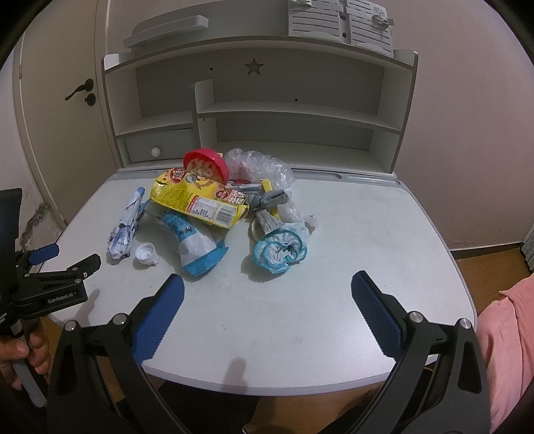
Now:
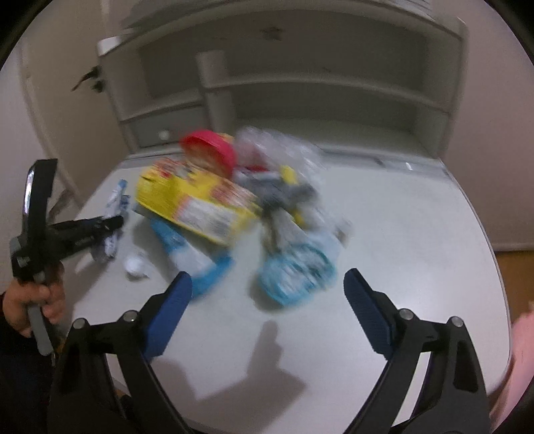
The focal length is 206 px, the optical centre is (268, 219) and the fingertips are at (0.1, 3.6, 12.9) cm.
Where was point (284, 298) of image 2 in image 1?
[270, 266]
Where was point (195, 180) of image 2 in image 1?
[200, 185]
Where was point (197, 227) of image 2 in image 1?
[206, 217]
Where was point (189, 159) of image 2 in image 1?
[191, 170]
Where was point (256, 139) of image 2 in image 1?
[242, 158]
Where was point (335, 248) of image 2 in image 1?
[305, 233]
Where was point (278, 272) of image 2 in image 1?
[265, 248]
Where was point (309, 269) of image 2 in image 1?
[288, 247]
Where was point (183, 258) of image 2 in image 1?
[193, 242]
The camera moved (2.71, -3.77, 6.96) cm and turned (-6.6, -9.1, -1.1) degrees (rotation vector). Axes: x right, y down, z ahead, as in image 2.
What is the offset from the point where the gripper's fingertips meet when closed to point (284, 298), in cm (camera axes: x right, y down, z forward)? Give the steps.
Same point in image 1: (270, 266)
Lens distortion: small
With the camera's turn undone = (270, 266) rotated by (6.6, 9.1, 1.1) degrees = (302, 242)
Shift in y = 242 - 298 = -56 px
Pixels from centre = 242 - 219 = 23 px
Depth = (focal length * move down - pixels from centre * move ahead) / shift = (206 * (-3.77) - 23 * 6.96) / (-56) = (-776.62 - 160.08) / (-56) = -936.7 / (-56) = 16.7 cm
Right of the camera ≈ 1.4 cm
Down from the camera ≈ 6.8 cm
From the fingertips = (right, down, depth) - fingertips = (1.4, 6.8, 16.7) - (0.1, 3.6, 12.9) = (1.3, 3.2, 3.8) cm
Would closing now pinch that exact spot? no
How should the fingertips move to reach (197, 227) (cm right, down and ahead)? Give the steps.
Same point in image 1: (206, 217)
Lens distortion: small
With the camera's turn undone = (206, 217) rotated by (6.6, 9.1, 1.1) degrees = (240, 193)
Shift in x = 240 - 197 = 43 px
Pixels from centre = 240 - 268 = -28 px
Depth = (focal length * move right - pixels from centre * move ahead) / shift = (206 * 2.71 - (-28) * 6.96) / 43 = (558.26 - (-194.88)) / 43 = 753.14 / 43 = 17.5 cm
Right of the camera ≈ -6.3 cm
Down from the camera ≈ 0.7 cm
From the fingertips = (right, down, depth) - fingertips = (-6.3, 0.7, 17.5) - (0.1, 3.6, 12.9) = (-6.4, -2.9, 4.6) cm
Would closing now pinch that exact spot? no
